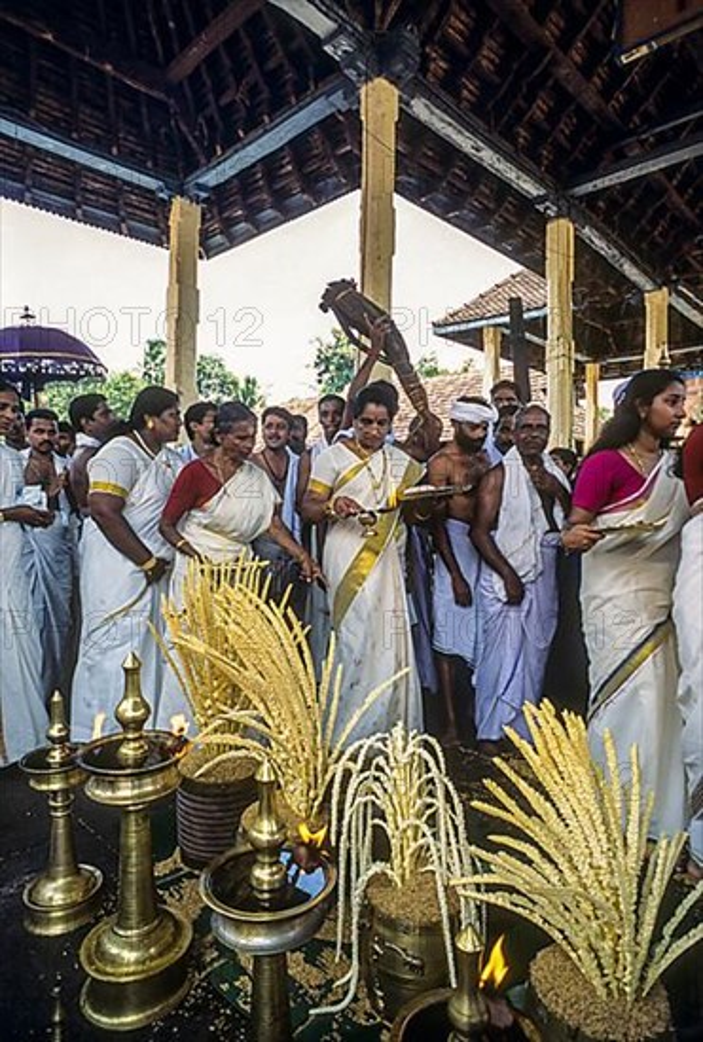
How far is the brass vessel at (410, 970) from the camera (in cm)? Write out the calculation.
Opposite edges: (389, 915), (389, 1024)
Actual size ≈ 21.2 cm
Apparent size = 1024 − 915 = 109 px
Focal length ≈ 670 px
Distance = focal length × actual size / apparent size = 670 × 21.2 / 109 = 130.3 cm
